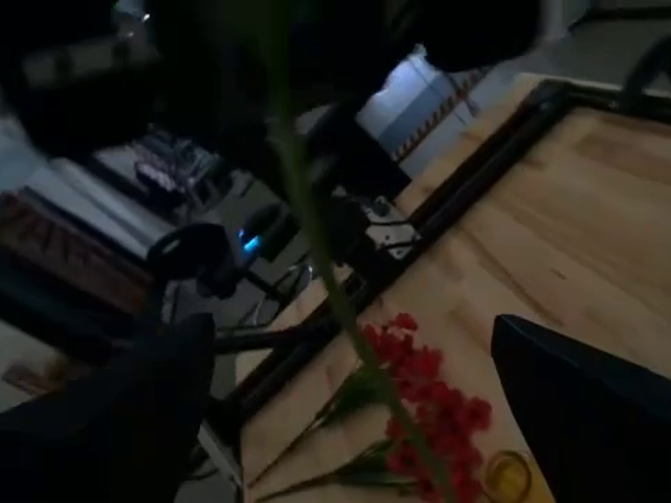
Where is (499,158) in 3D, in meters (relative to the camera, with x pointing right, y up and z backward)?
(0.240, 0.136, -0.676)

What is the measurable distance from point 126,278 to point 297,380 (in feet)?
11.837

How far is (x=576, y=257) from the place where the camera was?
501mm

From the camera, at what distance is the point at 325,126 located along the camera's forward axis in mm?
999

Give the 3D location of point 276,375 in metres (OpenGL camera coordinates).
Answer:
(-0.100, -0.207, -0.756)

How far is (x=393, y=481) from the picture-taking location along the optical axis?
484mm

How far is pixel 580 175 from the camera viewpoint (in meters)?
0.567

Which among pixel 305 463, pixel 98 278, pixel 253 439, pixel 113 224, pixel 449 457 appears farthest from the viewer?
pixel 113 224

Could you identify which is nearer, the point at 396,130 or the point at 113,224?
the point at 396,130

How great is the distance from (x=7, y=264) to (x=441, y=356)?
11.790 ft

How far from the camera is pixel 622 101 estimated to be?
55.9 centimetres

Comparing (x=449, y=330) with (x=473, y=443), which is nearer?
(x=473, y=443)

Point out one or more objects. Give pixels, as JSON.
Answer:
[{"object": "thin stem", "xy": [333, 292]}]

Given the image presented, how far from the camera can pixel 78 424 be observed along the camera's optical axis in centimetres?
5.6

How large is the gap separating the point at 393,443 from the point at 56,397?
1.544 feet

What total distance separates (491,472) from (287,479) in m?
0.298

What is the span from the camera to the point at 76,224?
3879mm

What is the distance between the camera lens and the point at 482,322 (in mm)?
537
